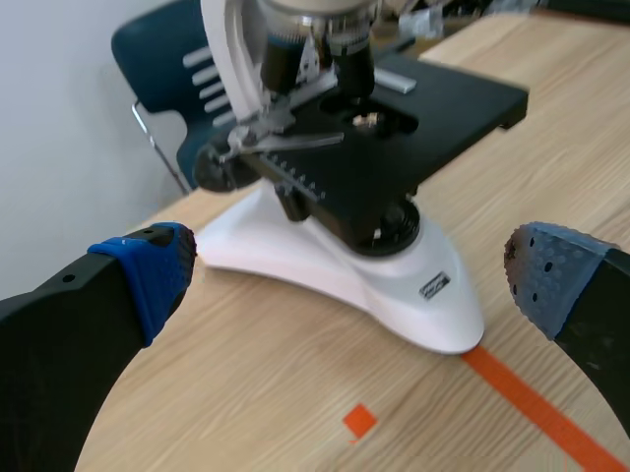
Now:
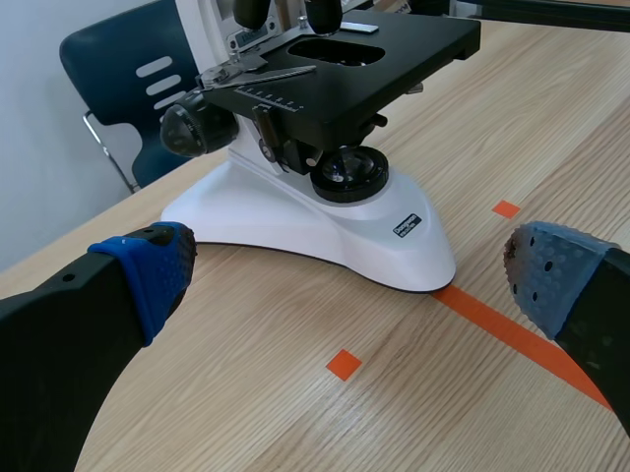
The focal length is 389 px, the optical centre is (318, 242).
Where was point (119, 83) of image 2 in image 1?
[166, 72]
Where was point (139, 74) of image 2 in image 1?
[185, 62]
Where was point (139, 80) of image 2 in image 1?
[185, 68]
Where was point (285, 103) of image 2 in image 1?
[308, 185]
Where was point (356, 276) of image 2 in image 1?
[381, 322]
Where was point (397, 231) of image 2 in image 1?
[424, 291]
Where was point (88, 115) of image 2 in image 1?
[136, 105]
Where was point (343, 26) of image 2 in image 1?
[379, 77]
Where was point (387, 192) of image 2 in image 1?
[417, 248]
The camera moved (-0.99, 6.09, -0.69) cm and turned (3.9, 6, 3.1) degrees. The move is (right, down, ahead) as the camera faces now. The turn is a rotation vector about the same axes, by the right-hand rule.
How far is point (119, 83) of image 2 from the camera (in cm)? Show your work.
Same point in image 1: (166, 72)
Lens distortion: small
Without the rotation = (166, 72) rotated by (-3.9, -6, -3.1) degrees = (113, 105)
Disparity in y = 105 - 83 = 22 px
Pixels from centre = 105 - 242 = -137 px
Depth = (focal length · move down - pixels from centre · move ahead) / disparity = (389 · 6.09 - (-137) · (-0.69)) / 22 = (2369.01 - 94.53) / 22 = 2274.48 / 22 = 103.4 cm
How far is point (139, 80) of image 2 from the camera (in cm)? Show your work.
Same point in image 1: (185, 68)
Lens distortion: small
Without the rotation = (185, 68) rotated by (-3.9, -6, -3.1) degrees = (133, 101)
Disparity in y = 101 - 80 = 21 px
Pixels from centre = 101 - 242 = -141 px
Depth = (focal length · move down - pixels from centre · move ahead) / disparity = (389 · 6.09 - (-141) · (-0.69)) / 21 = (2369.01 - 97.29) / 21 = 2271.72 / 21 = 108.2 cm
